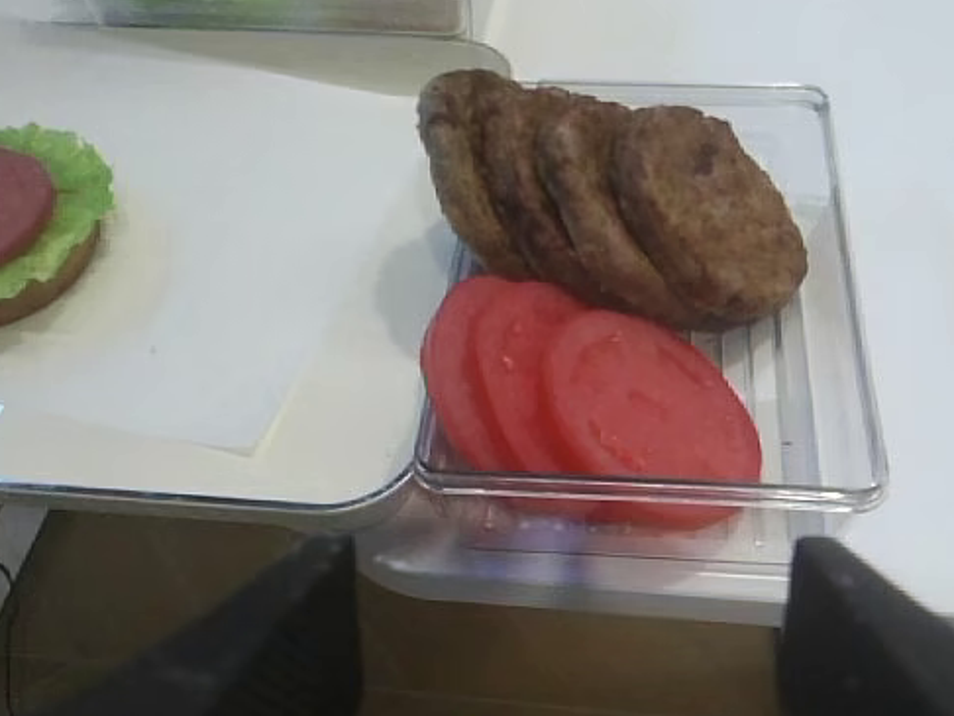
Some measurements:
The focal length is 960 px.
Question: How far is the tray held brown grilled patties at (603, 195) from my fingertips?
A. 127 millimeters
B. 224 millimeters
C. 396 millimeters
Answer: B

